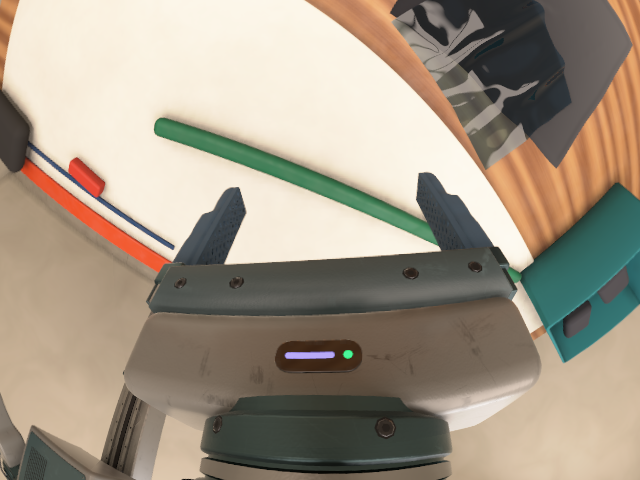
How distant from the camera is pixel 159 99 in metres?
0.284

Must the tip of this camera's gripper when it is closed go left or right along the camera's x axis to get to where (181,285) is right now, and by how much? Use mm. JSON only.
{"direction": "left", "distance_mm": 50}

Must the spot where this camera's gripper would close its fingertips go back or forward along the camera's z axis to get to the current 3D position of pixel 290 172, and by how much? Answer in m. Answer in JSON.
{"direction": "forward", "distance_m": 0.174}

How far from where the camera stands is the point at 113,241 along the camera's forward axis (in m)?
0.440

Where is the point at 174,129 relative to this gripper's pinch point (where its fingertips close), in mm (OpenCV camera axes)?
(-199, -117, 133)

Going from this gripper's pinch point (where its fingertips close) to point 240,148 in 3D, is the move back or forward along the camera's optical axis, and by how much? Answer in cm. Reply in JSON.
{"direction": "forward", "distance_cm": 15.6}

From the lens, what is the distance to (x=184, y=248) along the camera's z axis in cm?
11.3

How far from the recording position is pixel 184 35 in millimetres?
231

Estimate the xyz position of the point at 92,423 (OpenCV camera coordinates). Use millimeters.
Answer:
(-1272, 1026, 820)

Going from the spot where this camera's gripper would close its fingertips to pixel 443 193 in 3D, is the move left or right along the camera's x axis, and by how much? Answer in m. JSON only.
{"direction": "right", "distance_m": 0.059}

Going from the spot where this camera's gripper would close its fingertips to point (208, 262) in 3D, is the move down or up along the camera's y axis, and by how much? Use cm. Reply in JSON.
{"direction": "down", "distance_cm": 4.0}

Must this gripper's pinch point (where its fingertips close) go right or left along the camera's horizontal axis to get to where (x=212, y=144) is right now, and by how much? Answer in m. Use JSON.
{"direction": "left", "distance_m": 0.145}

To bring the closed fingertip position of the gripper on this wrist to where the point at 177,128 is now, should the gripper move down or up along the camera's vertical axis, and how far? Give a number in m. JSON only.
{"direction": "up", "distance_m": 0.118}

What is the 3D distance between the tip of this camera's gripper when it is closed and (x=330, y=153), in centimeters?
19.8

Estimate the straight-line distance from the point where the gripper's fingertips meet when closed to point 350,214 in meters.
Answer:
0.243

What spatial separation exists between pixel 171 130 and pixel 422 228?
389mm

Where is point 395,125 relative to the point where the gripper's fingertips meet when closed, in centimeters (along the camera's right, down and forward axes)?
(9.2, -11.8, 14.9)

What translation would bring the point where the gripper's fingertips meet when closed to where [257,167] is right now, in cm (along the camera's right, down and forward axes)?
(-8.7, -6.5, 17.0)
